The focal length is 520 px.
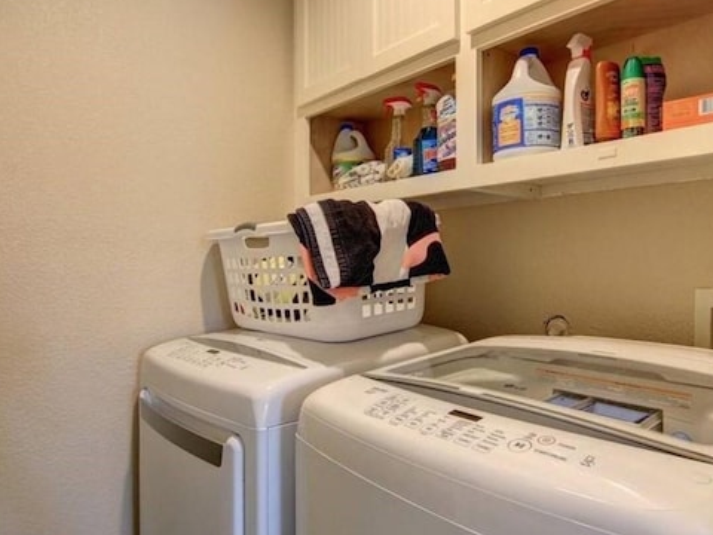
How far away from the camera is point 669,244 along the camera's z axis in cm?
118

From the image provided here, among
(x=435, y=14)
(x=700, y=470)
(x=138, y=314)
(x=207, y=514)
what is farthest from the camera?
(x=138, y=314)

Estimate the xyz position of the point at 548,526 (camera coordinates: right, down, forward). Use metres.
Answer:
(0.20, 0.26, 0.52)

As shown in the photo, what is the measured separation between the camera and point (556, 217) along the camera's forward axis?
139 cm

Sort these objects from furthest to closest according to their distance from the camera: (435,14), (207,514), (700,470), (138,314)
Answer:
(138,314) > (435,14) > (207,514) > (700,470)

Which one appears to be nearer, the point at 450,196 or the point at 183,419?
the point at 183,419

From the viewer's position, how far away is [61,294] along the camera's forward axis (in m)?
1.42

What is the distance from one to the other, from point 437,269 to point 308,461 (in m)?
0.55

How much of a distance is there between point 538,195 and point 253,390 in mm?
904

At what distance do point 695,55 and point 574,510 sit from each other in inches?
42.7

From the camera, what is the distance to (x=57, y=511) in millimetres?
1414

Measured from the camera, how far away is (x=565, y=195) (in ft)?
4.48

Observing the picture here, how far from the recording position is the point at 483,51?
4.07ft

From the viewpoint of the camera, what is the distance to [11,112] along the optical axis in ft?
4.46

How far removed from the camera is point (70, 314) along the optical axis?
4.71ft

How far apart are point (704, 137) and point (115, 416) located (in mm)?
1561

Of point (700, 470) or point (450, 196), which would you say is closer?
point (700, 470)

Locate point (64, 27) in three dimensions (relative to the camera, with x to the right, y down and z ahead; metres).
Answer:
(-0.78, -0.64, 1.43)

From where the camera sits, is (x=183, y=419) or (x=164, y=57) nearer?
(x=183, y=419)

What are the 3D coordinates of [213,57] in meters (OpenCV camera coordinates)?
(-0.45, -0.67, 1.68)

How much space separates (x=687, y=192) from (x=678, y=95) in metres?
0.22

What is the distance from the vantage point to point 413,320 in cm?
139

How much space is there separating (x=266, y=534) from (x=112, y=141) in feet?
3.69
